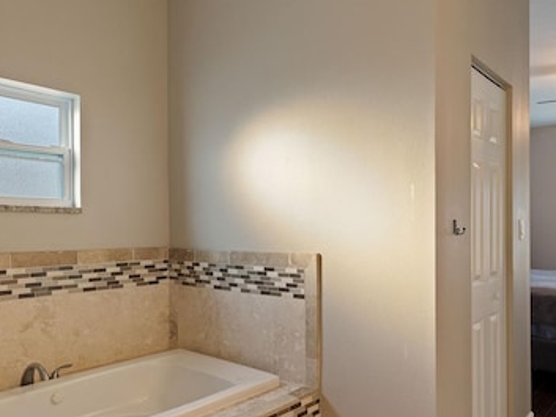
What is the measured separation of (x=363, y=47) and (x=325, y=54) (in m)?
0.21

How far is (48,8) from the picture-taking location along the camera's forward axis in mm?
2595

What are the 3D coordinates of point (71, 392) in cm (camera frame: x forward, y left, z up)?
(244, 104, -94)

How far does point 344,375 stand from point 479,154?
1250mm

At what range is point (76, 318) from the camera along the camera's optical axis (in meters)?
2.63

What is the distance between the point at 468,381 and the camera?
6.63 ft

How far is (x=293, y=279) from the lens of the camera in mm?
2295

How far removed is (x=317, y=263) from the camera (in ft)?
7.19

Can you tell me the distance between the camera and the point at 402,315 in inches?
74.3

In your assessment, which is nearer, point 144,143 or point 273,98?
point 273,98

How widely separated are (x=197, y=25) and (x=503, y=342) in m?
2.58

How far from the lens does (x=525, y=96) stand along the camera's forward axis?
268 cm

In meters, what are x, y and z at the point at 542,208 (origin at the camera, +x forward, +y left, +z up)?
(6.43, -3.88, 0.00)

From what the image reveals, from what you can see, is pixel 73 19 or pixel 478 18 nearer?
pixel 478 18

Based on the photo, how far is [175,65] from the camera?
120 inches

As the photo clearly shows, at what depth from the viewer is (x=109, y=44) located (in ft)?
9.35

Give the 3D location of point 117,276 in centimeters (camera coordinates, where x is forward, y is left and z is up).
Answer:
(283, 94, -40)

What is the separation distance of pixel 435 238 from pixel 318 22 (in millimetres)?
1178

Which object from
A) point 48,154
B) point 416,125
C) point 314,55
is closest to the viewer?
point 416,125

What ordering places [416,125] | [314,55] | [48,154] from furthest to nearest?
1. [48,154]
2. [314,55]
3. [416,125]

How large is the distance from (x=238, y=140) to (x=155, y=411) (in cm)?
160

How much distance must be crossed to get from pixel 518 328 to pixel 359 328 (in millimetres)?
1157

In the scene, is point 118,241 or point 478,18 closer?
point 478,18
